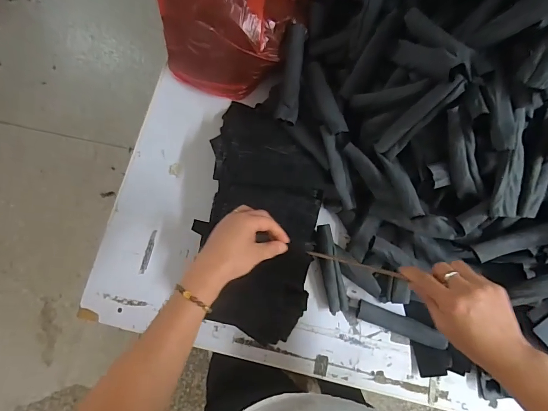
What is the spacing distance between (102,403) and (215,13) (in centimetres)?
57.5

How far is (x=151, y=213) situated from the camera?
2.093 feet

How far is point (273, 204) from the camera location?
56.4cm

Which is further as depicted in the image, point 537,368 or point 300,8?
point 300,8

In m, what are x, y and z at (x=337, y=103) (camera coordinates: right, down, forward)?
(0.111, -0.179, 0.596)

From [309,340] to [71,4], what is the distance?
2110mm

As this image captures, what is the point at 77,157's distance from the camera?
153.9 cm

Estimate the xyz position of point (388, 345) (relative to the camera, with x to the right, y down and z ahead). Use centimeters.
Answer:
(20.0, 24.3, 58.9)

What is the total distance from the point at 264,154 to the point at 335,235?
0.657 feet

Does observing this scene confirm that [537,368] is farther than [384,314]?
No

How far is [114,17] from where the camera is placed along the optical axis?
194.3 centimetres

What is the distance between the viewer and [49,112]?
1558mm

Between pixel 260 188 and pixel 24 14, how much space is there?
187.1cm

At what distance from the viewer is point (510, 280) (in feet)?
1.857

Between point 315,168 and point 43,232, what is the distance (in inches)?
54.68

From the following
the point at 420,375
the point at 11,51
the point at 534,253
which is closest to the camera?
the point at 534,253

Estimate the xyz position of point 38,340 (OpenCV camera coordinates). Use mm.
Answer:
(-937, 537, 1351)

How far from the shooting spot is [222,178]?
1.946ft

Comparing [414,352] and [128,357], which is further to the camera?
[414,352]

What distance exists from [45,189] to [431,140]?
1.578 meters

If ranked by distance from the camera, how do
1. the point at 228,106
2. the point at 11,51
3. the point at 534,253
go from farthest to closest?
the point at 11,51
the point at 228,106
the point at 534,253

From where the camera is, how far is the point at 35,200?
4.819 feet

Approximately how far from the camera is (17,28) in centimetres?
165.4
